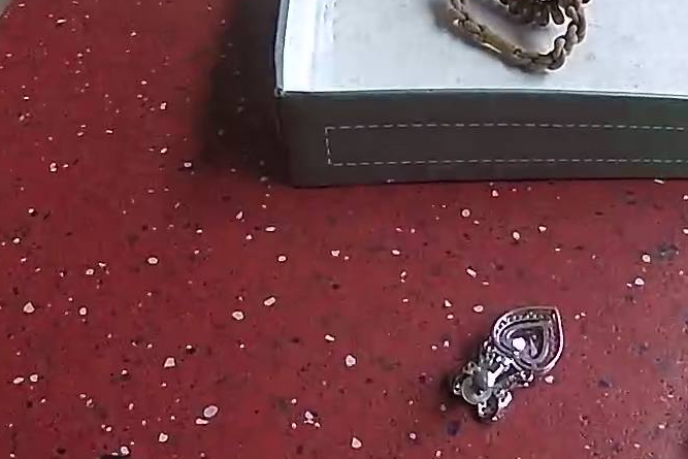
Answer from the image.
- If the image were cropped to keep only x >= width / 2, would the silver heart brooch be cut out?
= no
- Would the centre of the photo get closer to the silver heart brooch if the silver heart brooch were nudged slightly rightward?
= no
